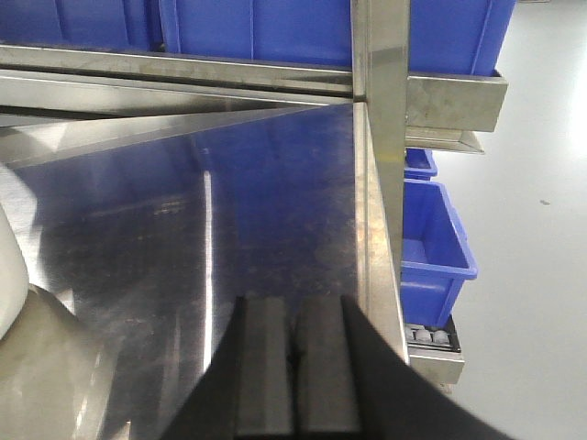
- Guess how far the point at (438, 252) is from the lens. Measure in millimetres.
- It's about 1147 millimetres away.
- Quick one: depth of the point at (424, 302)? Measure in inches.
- Roughly 39.7 inches from the viewpoint.
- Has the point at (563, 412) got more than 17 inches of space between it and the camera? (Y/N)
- Y.
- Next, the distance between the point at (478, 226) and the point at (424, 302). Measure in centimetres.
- Around 79.3 centimetres, point to point.
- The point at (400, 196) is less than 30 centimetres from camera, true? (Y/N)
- N.
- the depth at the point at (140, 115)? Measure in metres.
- Maybe 0.612 metres.
